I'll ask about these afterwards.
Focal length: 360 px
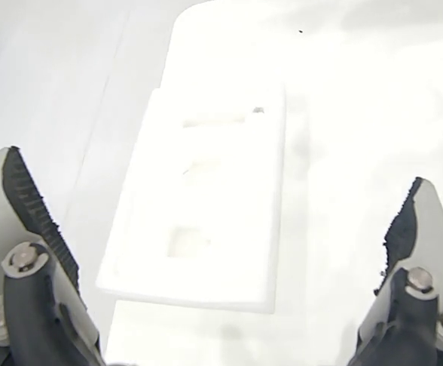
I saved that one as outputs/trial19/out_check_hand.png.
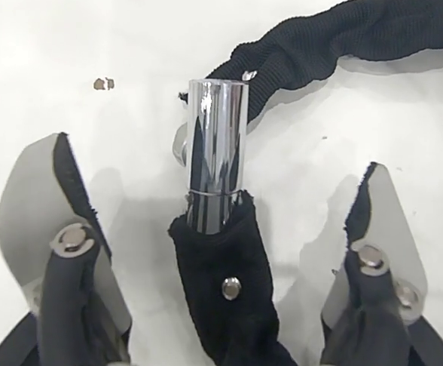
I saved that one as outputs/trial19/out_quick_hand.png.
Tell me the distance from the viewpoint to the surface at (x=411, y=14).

Roughly 13.2 centimeters

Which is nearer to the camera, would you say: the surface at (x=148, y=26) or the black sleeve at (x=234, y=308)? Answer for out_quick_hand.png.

The black sleeve at (x=234, y=308)

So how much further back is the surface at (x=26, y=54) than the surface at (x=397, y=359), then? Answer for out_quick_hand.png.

Roughly 9.2 centimeters

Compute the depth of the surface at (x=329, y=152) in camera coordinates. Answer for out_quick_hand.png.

Roughly 14.4 centimeters

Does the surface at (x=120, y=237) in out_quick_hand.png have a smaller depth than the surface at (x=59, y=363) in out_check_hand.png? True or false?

False

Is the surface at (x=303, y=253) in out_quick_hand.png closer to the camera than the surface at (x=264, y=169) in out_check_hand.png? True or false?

True

